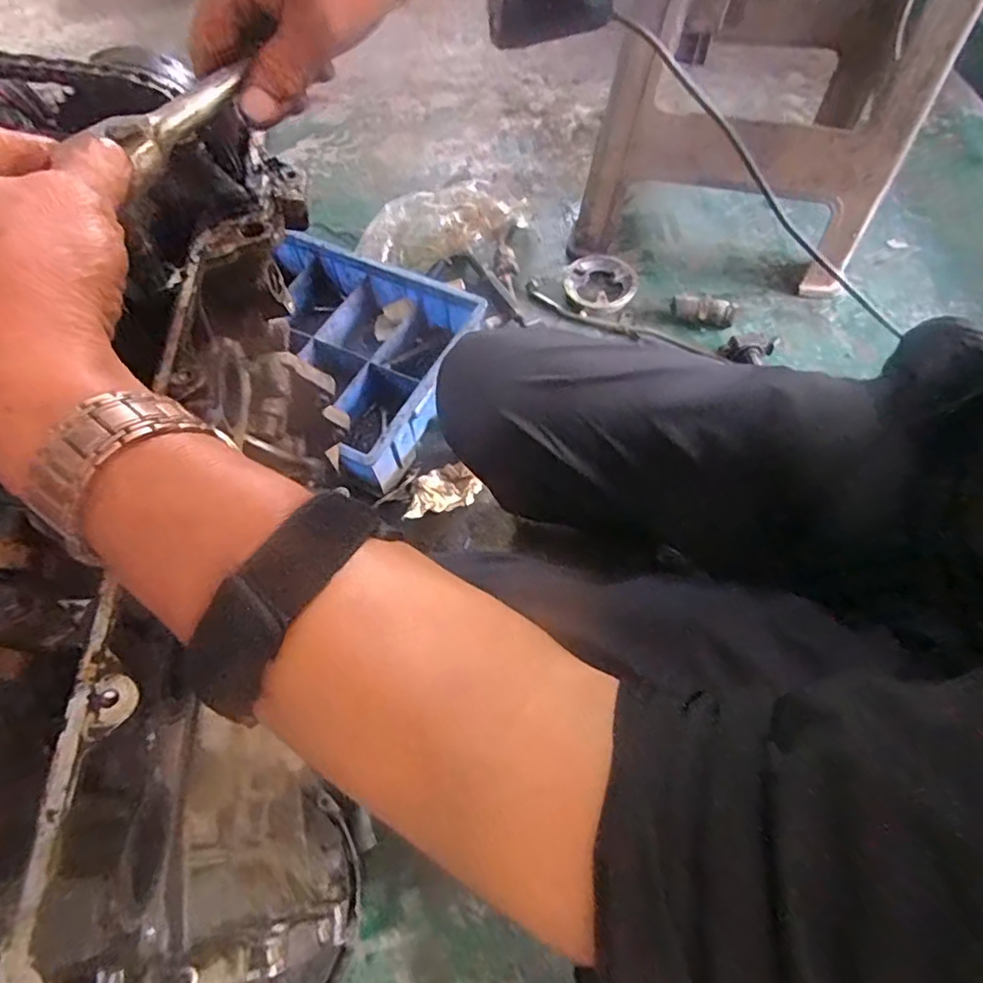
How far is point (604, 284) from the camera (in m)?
0.965
